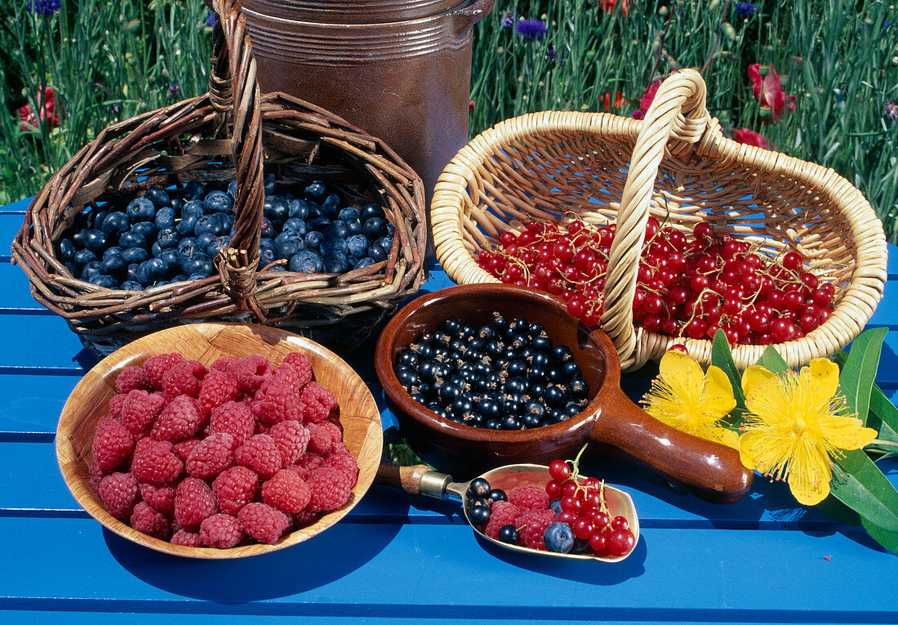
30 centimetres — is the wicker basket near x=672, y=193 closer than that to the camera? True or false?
false

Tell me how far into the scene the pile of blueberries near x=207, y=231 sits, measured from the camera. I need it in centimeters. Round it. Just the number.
56

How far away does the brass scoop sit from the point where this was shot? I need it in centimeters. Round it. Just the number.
48

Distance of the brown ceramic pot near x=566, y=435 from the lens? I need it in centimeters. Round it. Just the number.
47

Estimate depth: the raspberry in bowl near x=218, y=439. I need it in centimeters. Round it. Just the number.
44

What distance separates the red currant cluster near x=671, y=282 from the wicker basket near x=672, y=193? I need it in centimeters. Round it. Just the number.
12

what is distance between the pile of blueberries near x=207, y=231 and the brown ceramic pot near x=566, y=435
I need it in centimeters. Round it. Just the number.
23

